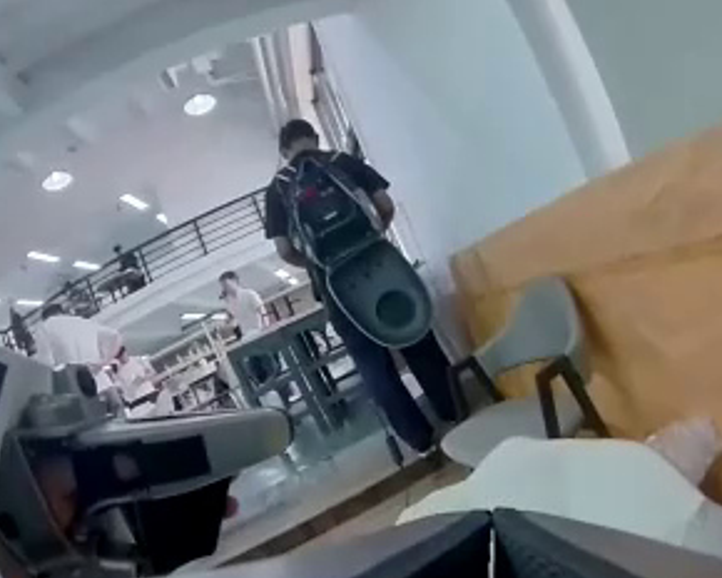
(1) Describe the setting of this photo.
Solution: It is a large indoor space with tables, chairs, shelves and an upper level behind a railing.
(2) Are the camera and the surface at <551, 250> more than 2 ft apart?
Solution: Yes.
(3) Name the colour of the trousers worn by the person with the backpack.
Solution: The trousers are dark, close to navy blue.
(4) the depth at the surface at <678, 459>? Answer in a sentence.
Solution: The surface at <678, 459> lies at roughly 2 ft from the camera.
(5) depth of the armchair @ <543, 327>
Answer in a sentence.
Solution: The photo places the armchair @ <543, 327> at a depth of 4 ft.
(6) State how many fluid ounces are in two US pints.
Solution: 32 fluid ounces
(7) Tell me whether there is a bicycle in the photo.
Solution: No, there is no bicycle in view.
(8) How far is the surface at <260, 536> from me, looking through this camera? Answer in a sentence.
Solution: From the viewpoint of this photo, the surface at <260, 536> is 6 ft away.
